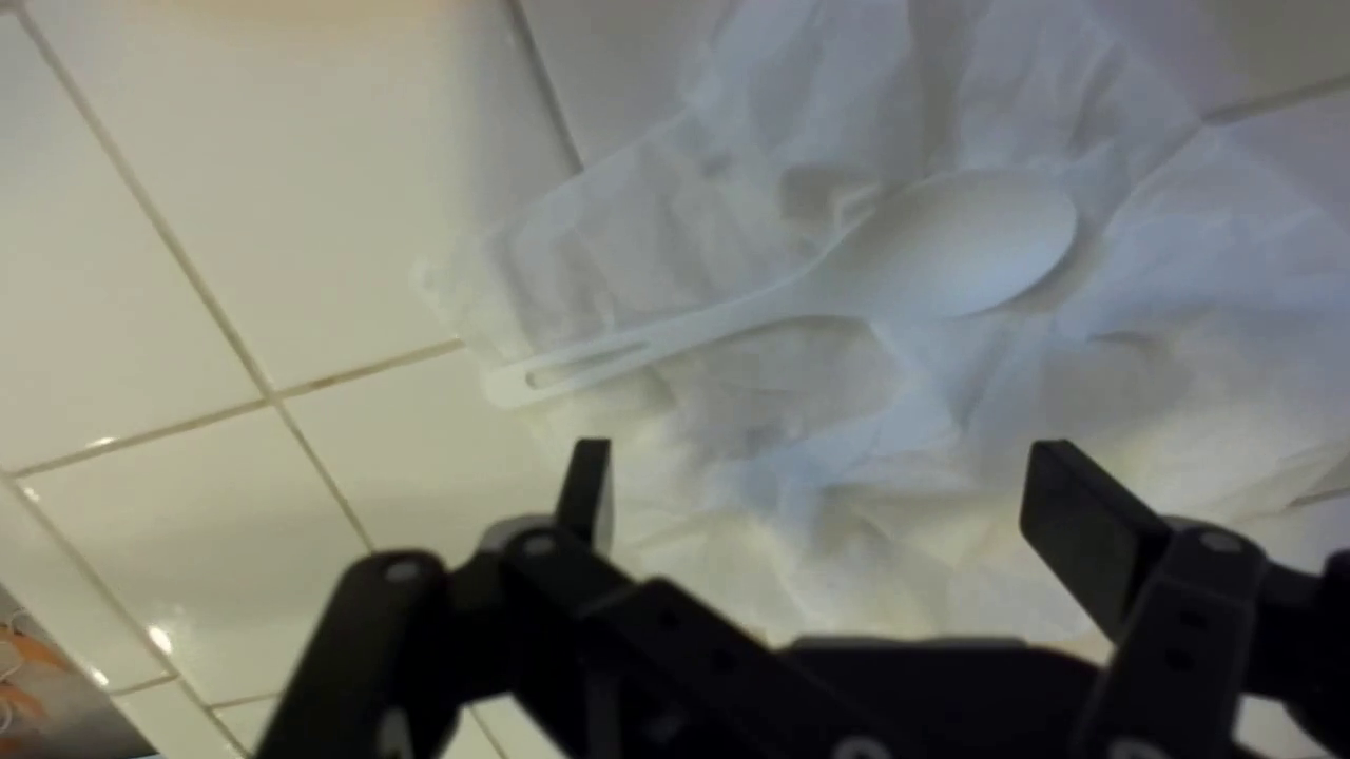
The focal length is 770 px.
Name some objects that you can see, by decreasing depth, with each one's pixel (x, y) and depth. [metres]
1. white paper towel: [1193, 336], 0.189 m
2. white plastic spoon: [955, 245], 0.182 m

